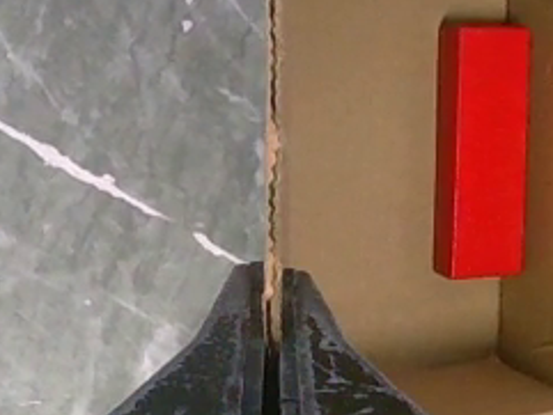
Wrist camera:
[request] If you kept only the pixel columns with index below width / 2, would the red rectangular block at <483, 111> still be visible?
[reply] No.
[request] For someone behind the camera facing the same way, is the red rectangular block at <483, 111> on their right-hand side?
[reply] Yes.
